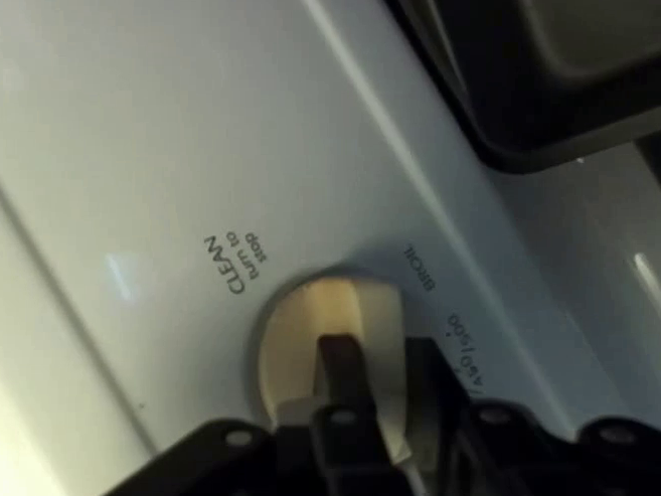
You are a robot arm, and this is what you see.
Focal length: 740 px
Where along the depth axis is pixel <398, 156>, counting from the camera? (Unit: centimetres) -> approx. 21 centimetres
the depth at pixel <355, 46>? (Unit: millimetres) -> approx. 217 millimetres
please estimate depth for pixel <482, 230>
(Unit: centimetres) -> approx. 22 centimetres
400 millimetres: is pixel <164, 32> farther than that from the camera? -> no
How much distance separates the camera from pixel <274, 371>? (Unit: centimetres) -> approx. 17 centimetres
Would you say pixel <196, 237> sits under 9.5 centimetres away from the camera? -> no
